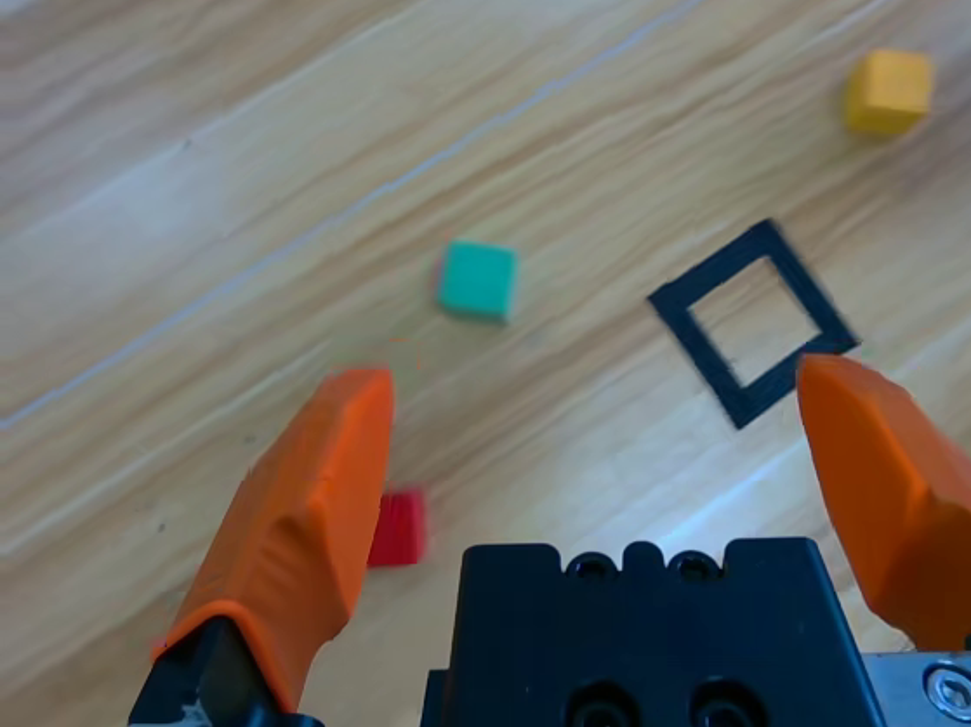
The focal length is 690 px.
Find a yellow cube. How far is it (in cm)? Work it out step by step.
Location: (886, 94)
Edge pixels: (882, 136), (893, 48)
Apparent size = sqrt((893 - 882)**2 + (136 - 48)**2) = 89 px
True size ~ 5.4 cm
Depth = focal length * true size / apparent size = 690 * 5.4 / 89 = 41.9 cm
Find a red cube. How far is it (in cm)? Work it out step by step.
Location: (395, 530)
Edge pixels: (397, 491), (397, 566)
Apparent size = 566 - 491 = 75 px
True size ~ 4.2 cm
Depth = focal length * true size / apparent size = 690 * 4.2 / 75 = 38.6 cm
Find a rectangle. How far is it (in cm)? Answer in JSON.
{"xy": [699, 360], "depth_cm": 43.7}
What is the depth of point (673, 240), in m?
0.45
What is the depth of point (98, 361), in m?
0.42
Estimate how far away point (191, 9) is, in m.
0.46
